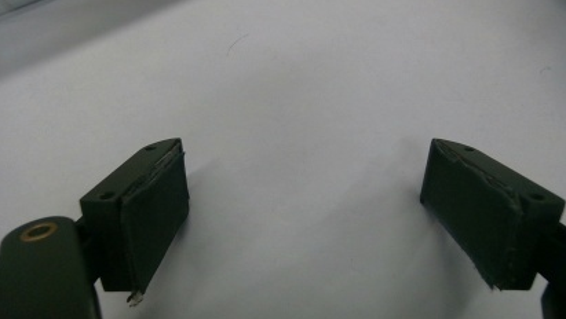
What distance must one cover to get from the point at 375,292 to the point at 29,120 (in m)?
0.140

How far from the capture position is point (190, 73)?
126mm

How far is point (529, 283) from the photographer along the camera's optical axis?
64mm

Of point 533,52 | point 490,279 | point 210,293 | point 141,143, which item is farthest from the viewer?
point 533,52

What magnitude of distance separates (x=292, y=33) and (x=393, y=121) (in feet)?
0.201

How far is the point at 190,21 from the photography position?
0.139 meters

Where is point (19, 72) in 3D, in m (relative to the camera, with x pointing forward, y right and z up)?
(0.125, -0.111, 0.037)

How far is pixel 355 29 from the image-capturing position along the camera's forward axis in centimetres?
13.8

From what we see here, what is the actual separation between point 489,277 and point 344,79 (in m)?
0.087

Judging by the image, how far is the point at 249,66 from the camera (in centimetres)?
12.8

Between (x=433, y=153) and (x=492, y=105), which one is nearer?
(x=433, y=153)

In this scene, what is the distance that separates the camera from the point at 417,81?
4.92 inches

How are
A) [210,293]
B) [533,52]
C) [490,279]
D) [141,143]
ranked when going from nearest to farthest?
[490,279], [210,293], [141,143], [533,52]

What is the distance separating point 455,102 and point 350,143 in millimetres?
49

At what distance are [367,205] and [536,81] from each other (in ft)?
0.318

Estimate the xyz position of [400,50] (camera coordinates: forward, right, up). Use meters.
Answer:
(0.133, 0.053, 0.049)

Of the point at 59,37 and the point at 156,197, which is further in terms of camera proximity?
the point at 59,37

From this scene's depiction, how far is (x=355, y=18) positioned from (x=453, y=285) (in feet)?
0.390

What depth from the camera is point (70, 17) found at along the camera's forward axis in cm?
14.0

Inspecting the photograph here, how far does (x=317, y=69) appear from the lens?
0.418 ft

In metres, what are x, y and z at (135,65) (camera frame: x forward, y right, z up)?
(0.127, -0.063, 0.040)

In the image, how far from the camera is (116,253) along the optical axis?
61 mm

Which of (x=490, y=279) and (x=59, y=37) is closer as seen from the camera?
(x=490, y=279)
